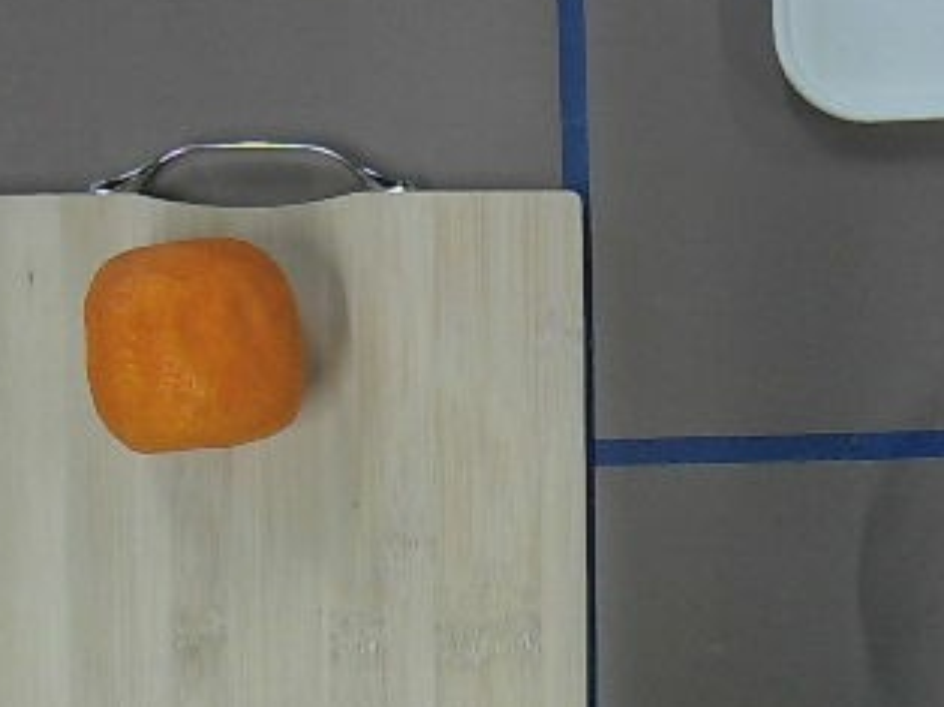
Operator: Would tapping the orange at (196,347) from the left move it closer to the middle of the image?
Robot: yes
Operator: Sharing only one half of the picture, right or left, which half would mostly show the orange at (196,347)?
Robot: left
